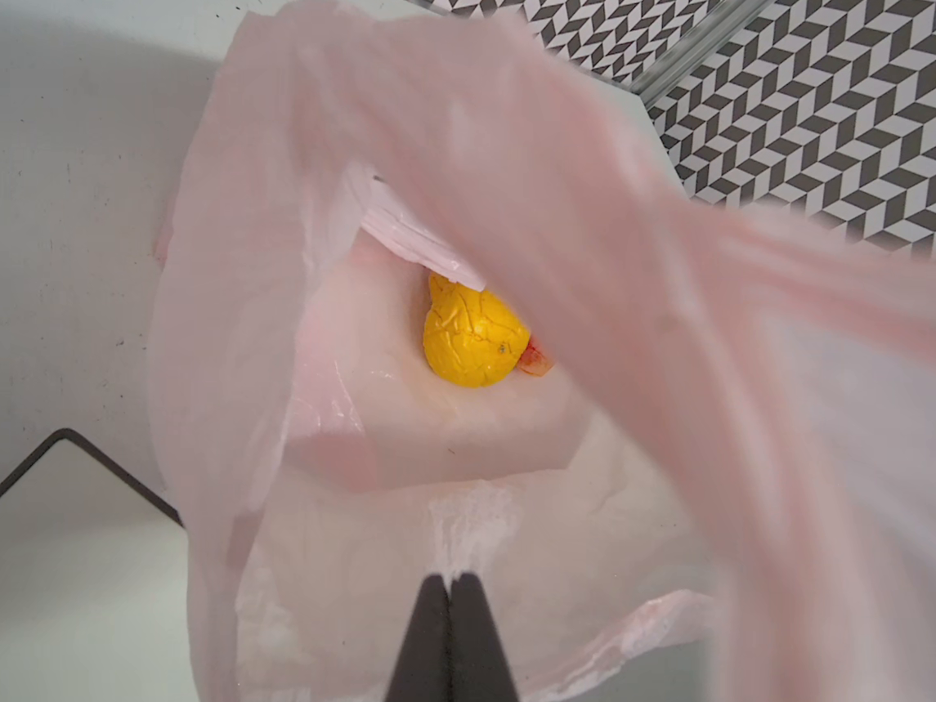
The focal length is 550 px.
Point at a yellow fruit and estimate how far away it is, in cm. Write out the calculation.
Pixel: (472, 338)
Edge pixels: (425, 322), (522, 353)
Apparent size = √((522 - 425)² + (353 - 322)²) = 102 px
Actual size ≈ 5.8 cm
Depth = focal length · actual size / apparent size = 550 · 5.8 / 102 = 31.3 cm
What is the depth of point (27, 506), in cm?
19.6
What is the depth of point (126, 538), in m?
0.209
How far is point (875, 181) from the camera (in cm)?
60.0
